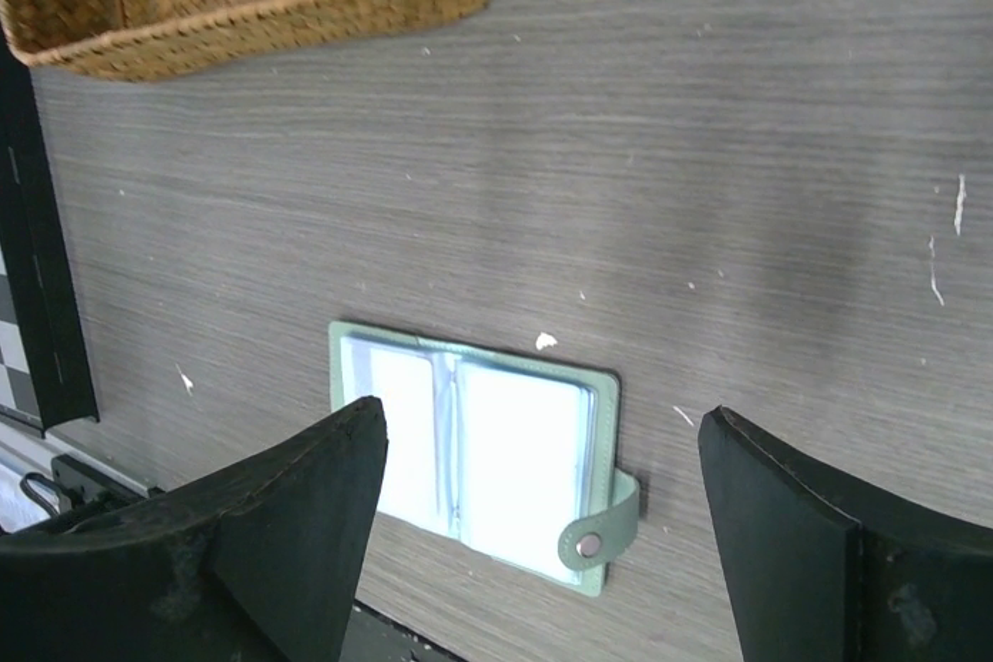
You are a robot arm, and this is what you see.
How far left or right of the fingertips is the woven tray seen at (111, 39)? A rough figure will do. left 0.19 m
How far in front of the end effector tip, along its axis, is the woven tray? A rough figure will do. 0.19 m
